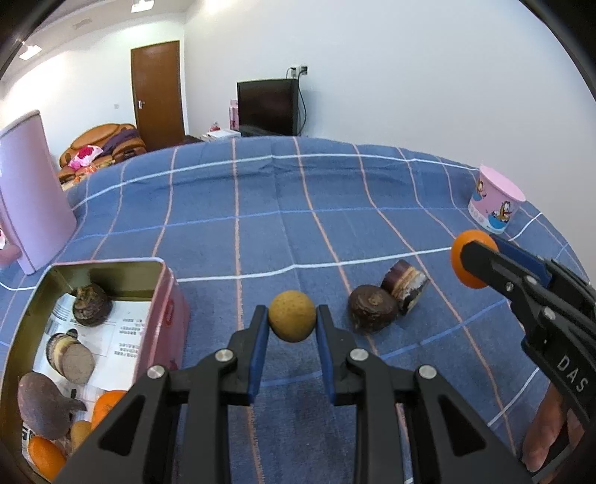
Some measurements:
> Range to pixel (x=162, y=115)? Answer in centimetres. Answer in JSON.
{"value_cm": 293.1}
> Say which is more distant from the camera: pixel (x=263, y=97) or pixel (x=232, y=218). Answer in JSON.
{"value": "pixel (x=263, y=97)"}
> Of pixel (x=364, y=281) and pixel (x=314, y=315), which one is farther from the camera? Answer in JSON.
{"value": "pixel (x=364, y=281)"}
> Depth of pixel (x=320, y=145) from the viewer? Answer in centimetres. Answer in JSON.
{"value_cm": 30.0}
> How far does pixel (x=228, y=180) lie from the point of view of this shot? Answer in centimetres. Answer in JSON.
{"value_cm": 27.6}
> Measure how far pixel (x=228, y=180) and pixel (x=162, y=115) are from each other. Answer in centimetres. Answer in JSON.
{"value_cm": 411.5}
